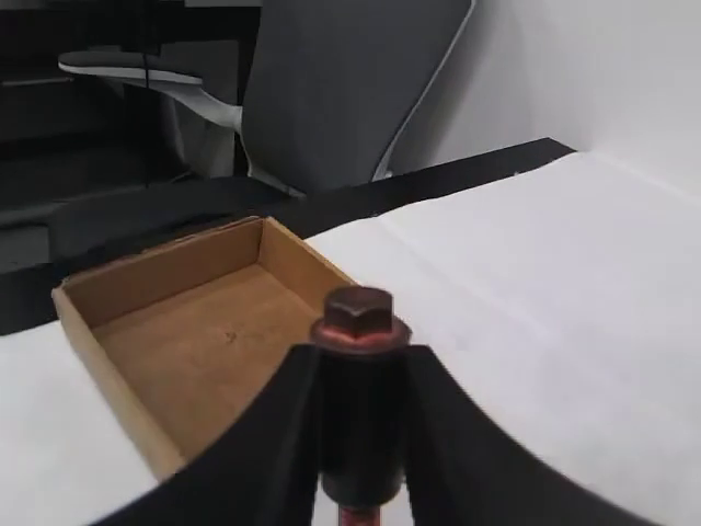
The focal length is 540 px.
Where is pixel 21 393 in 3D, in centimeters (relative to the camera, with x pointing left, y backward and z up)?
(18.1, -29.9, -8.5)

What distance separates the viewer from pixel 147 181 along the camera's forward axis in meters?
1.837

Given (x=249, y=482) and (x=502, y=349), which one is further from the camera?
(x=502, y=349)

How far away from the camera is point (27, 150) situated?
1.873 meters

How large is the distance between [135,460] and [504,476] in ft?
0.850

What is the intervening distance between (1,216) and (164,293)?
1516 mm

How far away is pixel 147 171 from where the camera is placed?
73.86 inches

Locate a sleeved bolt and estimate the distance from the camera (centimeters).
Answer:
[357, 320], 10.4 centimeters

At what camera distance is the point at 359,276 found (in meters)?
0.431

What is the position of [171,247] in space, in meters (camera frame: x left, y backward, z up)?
(0.126, -0.381, -0.005)

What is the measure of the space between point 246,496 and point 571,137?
0.767 meters

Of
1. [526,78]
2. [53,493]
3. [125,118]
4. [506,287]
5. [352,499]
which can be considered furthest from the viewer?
[125,118]

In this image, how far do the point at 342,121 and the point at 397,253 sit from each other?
467 millimetres

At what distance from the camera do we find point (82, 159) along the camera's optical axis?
1933 mm

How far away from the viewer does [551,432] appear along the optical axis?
1.089 ft

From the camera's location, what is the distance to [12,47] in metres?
0.950

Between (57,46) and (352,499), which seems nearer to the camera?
(352,499)

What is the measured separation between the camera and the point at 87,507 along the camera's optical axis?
255 mm
